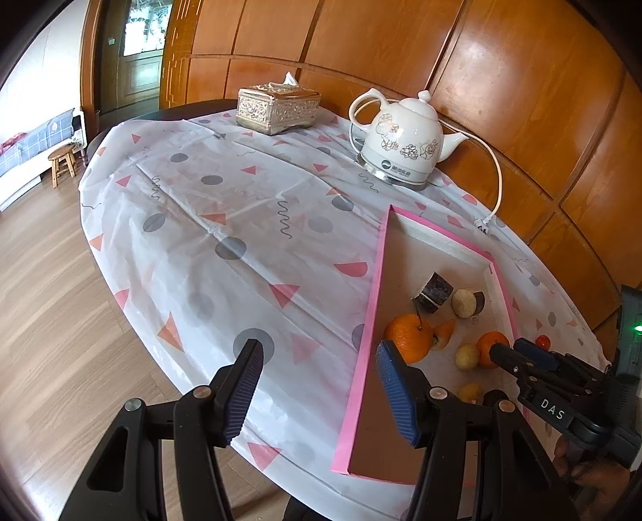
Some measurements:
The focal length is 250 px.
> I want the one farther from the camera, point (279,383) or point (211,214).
point (211,214)
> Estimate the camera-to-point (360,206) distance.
about 32.6 cm
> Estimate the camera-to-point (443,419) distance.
about 6.0 cm
